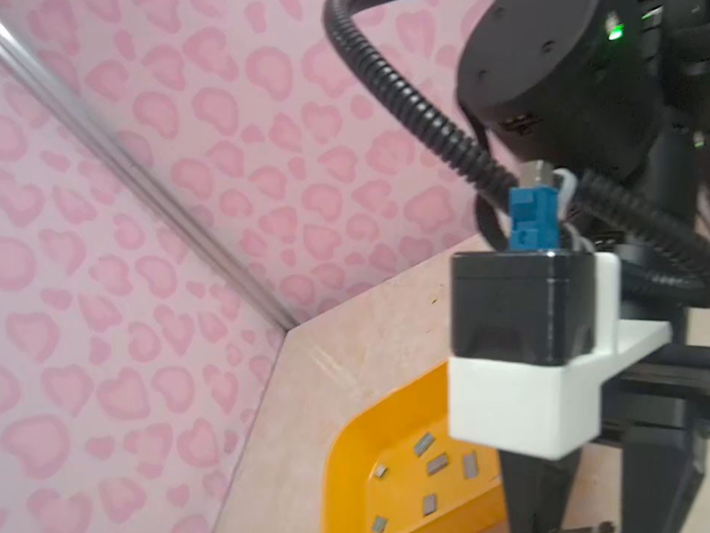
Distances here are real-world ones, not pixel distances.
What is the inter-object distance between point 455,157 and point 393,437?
18.87 inches

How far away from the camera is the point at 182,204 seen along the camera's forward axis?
93.4cm

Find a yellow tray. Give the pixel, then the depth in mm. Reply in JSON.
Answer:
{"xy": [346, 483], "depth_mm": 541}

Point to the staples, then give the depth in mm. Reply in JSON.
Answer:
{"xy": [431, 464], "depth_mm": 521}

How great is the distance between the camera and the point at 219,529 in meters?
0.71

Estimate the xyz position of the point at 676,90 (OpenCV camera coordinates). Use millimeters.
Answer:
(142, -73, 206)

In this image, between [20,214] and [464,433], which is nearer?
[464,433]

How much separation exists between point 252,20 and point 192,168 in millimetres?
259

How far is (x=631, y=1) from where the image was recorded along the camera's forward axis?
0.17 m

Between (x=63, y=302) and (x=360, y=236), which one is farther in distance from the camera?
(x=360, y=236)

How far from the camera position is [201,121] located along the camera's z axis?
84.3 cm

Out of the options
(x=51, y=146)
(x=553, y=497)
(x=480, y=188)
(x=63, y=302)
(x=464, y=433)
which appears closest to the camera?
(x=464, y=433)

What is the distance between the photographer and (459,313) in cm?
12.1

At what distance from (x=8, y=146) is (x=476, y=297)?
837mm

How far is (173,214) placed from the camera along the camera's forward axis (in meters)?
0.92

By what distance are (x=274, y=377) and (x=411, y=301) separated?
29.4 centimetres

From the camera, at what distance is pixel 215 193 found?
0.91 meters

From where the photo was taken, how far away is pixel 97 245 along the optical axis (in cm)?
80.8

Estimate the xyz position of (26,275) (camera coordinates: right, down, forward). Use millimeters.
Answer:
(-419, 14, 713)
